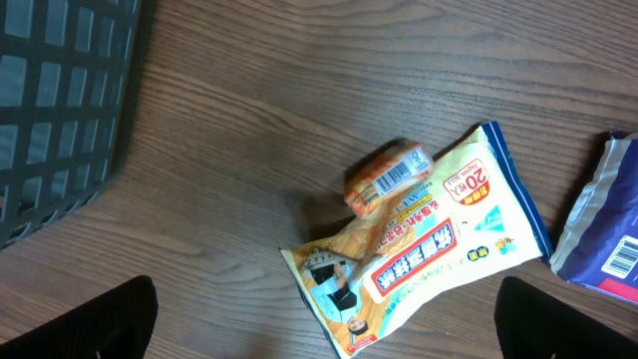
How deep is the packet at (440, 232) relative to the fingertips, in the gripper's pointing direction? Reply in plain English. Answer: It's 0.16 metres.
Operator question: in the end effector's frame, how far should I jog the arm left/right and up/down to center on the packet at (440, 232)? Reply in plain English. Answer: It's 0.10 metres to the right and 0.09 metres down.
